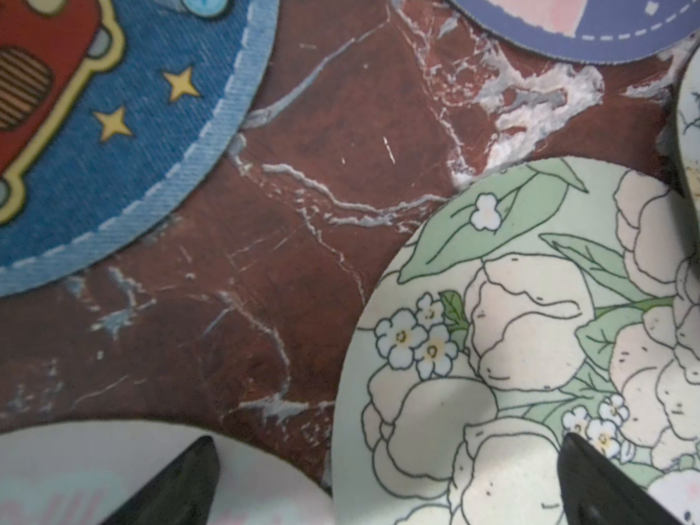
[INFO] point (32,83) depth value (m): 0.100
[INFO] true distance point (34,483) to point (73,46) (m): 0.109
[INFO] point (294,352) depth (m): 0.109
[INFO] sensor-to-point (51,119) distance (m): 0.101
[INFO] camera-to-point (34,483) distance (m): 0.101
